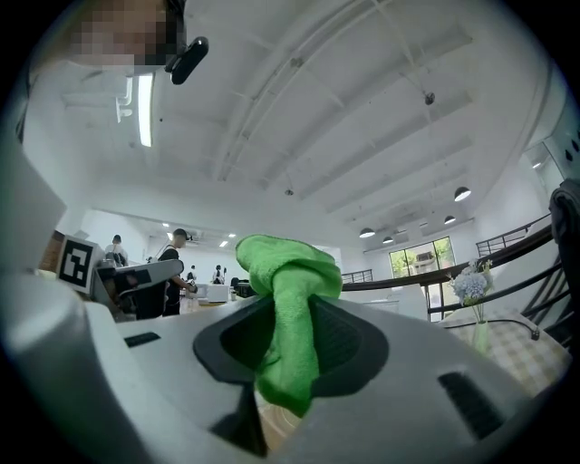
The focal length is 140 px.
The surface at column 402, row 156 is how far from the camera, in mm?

Its depth is about 2739mm.

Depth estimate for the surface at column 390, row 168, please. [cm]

That's 319.9cm.

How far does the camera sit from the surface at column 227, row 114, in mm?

Estimated at 1757mm.

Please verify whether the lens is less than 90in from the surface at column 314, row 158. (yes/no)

No.

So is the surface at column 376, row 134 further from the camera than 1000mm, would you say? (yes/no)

Yes.

